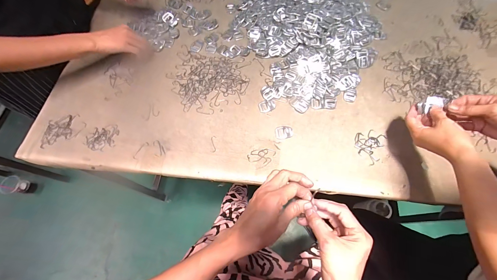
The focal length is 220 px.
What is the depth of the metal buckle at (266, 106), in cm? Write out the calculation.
Edge pixels: (258, 106), (275, 106)
Actual size ≈ 4.1 cm
Apparent size = 275 − 258 = 17 px
Depth = focal length × actual size ÷ apparent size = 220 × 4.1 ÷ 17 = 53.1 cm
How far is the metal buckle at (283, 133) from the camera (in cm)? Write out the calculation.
Edge pixels: (274, 132), (293, 132)
Actual size ≈ 4.2 cm
Apparent size = 293 − 274 = 19 px
Depth = focal length × actual size ÷ apparent size = 220 × 4.2 ÷ 19 = 48.6 cm
